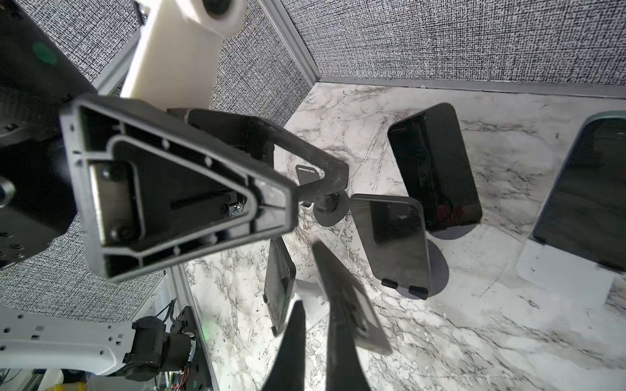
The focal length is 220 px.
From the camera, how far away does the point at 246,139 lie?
15.6 centimetres

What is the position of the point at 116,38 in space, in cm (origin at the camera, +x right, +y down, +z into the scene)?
(-41.8, -31.1, 48.7)

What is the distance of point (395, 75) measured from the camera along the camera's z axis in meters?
0.559

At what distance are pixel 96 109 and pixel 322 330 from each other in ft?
1.267

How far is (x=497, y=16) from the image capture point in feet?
1.132

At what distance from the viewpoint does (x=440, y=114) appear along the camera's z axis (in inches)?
9.46

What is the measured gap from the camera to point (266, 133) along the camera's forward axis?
5.87 inches

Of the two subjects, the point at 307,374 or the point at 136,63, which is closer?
the point at 136,63

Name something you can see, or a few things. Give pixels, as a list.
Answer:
- empty dark stand [325,206]

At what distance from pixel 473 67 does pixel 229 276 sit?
0.674 meters

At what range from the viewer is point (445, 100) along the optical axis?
0.429m

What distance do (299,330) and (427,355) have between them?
0.963 feet

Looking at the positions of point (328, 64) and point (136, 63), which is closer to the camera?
point (136, 63)

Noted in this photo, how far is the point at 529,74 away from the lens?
37.0 centimetres

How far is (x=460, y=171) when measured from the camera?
0.255 m

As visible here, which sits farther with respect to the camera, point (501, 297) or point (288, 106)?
point (288, 106)

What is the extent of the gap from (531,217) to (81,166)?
0.424 metres

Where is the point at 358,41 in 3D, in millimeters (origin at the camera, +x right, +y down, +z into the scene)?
(140, -351, 563)
